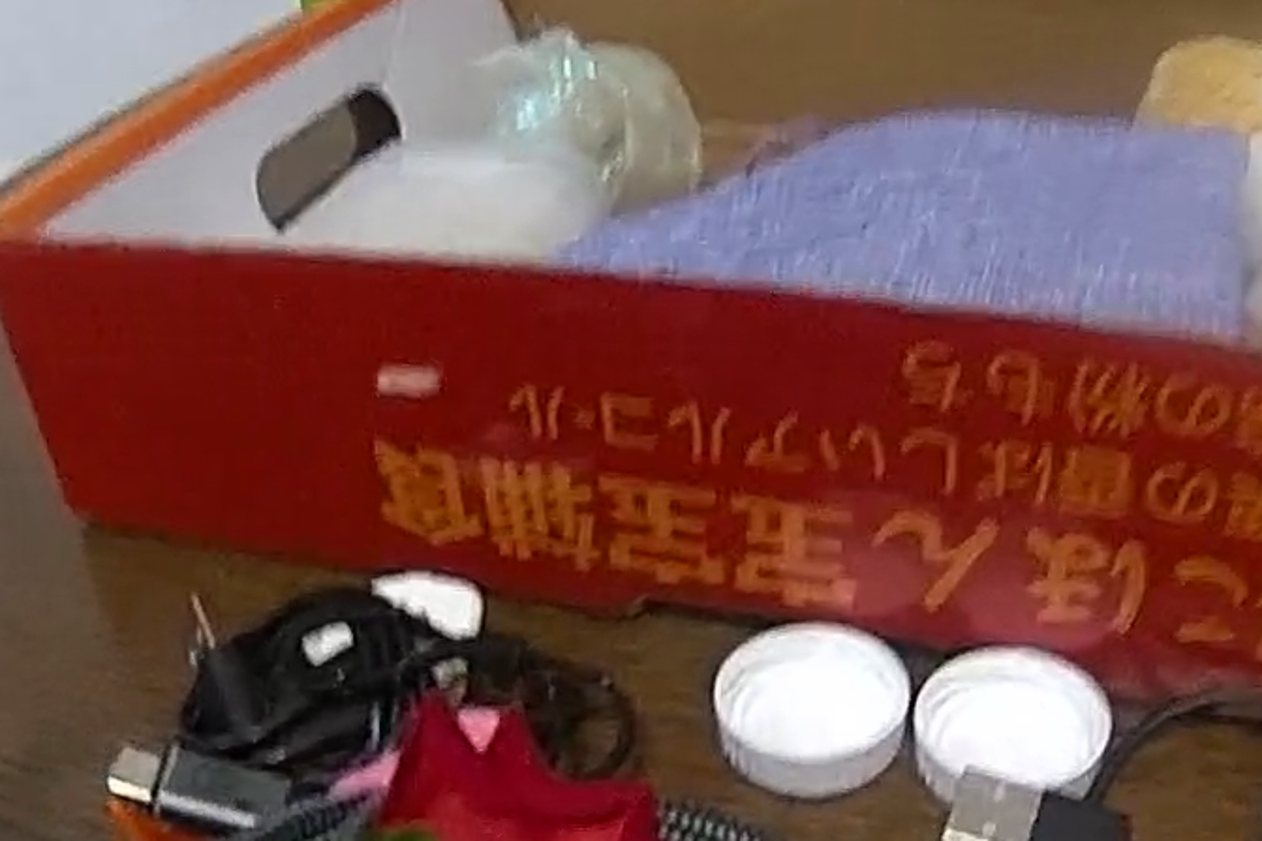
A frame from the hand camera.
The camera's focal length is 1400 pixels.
Q: Want the box at pixel 1157,509 closer to the image centre? Push it from which side, left or right?
A: right
Q: To tow the box at pixel 1157,509 closer to the centre of the photo, which side of it should the rope be tied to, left or right?
A: left
